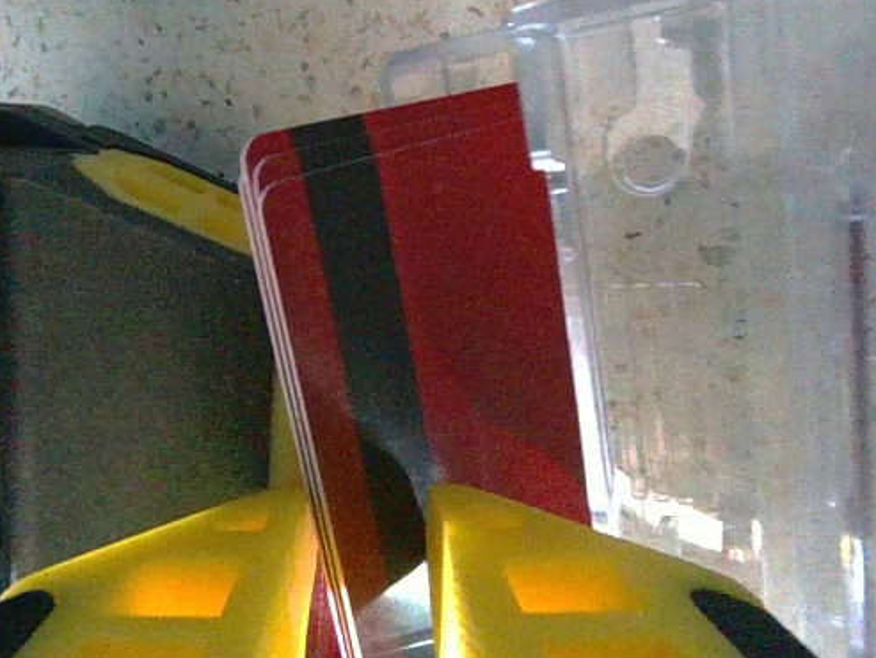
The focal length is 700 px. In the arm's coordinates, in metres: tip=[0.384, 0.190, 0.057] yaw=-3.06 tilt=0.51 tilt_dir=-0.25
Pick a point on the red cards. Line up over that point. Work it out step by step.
Red cards: pixel (406, 306)
Spot straight below the gripper: (364, 516)
Gap right in the image ≈ 0.003 m
Gap up in the image ≈ 0.029 m
Image right, in the arm's axes = (cos(yaw), sin(yaw)) = (cos(-3.06), sin(-3.06)) = (-0.997, -0.082)
Image up, in the arm's axes = (-sin(yaw), cos(yaw)) = (0.082, -0.997)
Move = gap right × image right + gap up × image up = 0.003 × (-0.997, -0.082) + 0.029 × (0.082, -0.997) = (-0.001, -0.029) m
Goal = tip + move = (0.384, 0.190) + (-0.001, -0.029) = (0.383, 0.161) m
Length of the move = √((-0.001)² + (-0.029)²) = 0.029 m
Already lined up (within 0.02 m)? 0.029 ≥ 0.02, so no
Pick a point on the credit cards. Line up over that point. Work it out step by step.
Credit cards: pixel (406, 360)
Spot straight below the gripper: (364, 516)
Gap right in the image ≈ 0.004 m
Gap up in the image ≈ 0.022 m
Image right, in the arm's axes = (cos(yaw), sin(yaw)) = (cos(-3.06), sin(-3.06)) = (-0.997, -0.082)
Image up, in the arm's axes = (-sin(yaw), cos(yaw)) = (0.082, -0.997)
Move = gap right × image right + gap up × image up = 0.004 × (-0.997, -0.082) + 0.022 × (0.082, -0.997) = (-0.002, -0.022) m
Goal = tip + move = (0.384, 0.190) + (-0.002, -0.022) = (0.382, 0.168) m
Length of the move = √((-0.002)² + (-0.022)²) = 0.022 m
Already lined up (within 0.02 m)? 0.022 ≥ 0.02, so no
